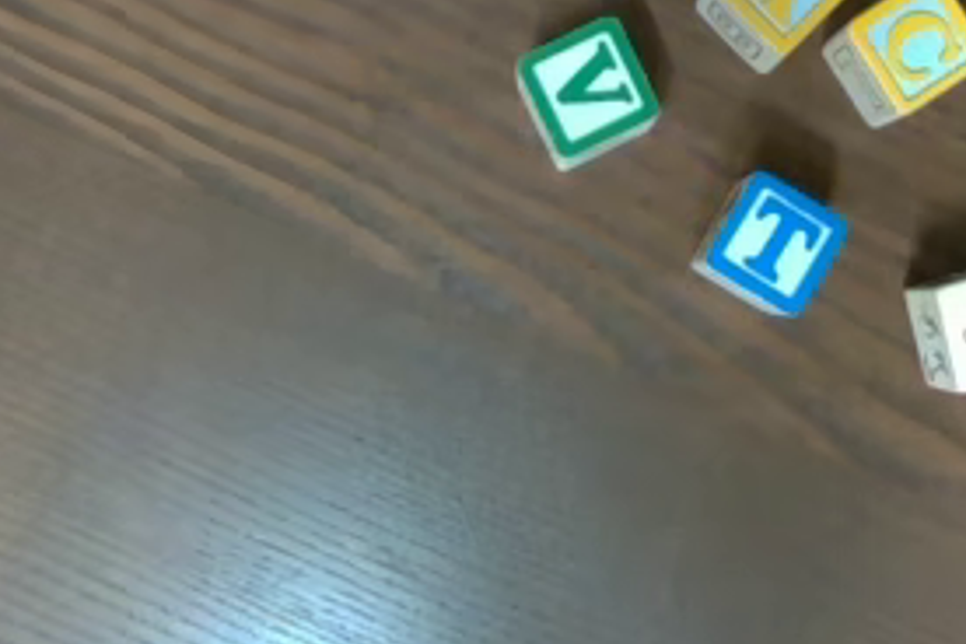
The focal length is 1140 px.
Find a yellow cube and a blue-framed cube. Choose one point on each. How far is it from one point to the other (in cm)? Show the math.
Yellow cube: at (904, 54), depth ≈ 30.8 cm
Blue-framed cube: at (778, 232), depth ≈ 30.8 cm
Gap in the image plane ≈ 5.9 cm
Depth gap = 30.8 − 30.8 = 0.0 cm
Straight-line distance = √(gap in the image plane² + depth gap²) = √(5.9² + 0.0²) = 5.9 cm
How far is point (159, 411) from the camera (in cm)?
33.4
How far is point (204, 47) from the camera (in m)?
0.33
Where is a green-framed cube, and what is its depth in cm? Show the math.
Position in the image: (586, 89)
Edges: (533, 120), (642, 65)
Size in the image = √((642 − 533)² + (120 − 65)²) = 122 px
True size ≈ 3.3 cm
Depth = focal length × true size ÷ size in the image = 1140 × 3.3 ÷ 122 = 30.8 cm
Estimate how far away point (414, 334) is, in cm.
33.6
